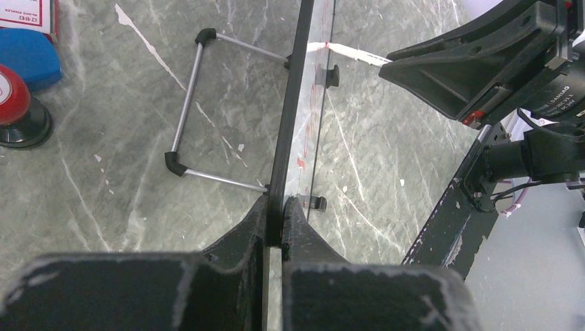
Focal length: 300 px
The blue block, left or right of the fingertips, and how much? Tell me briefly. About 7.6 inches left.
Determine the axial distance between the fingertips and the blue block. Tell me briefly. It's 4.8 inches.
